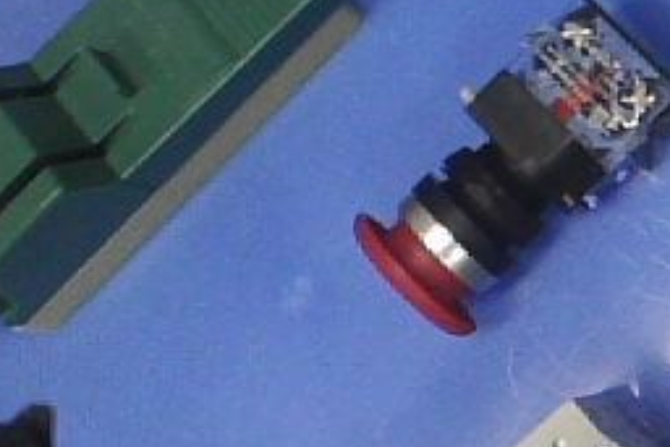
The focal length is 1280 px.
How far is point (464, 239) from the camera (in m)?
0.28
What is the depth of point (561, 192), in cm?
28.2
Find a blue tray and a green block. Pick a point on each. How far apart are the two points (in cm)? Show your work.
Blue tray: pixel (270, 432), depth: about 32.2 cm
Green block: pixel (53, 158), depth: about 30.0 cm
Offset in the image plane: about 8.3 cm
Depth offset = 32.2 - 30.0 = 2.2 cm
Total distance = sqrt(offset in the image plane^2 + depth offset^2) = sqrt(8.3^2 + 2.2^2) = 8.6 cm
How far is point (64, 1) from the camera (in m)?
0.35
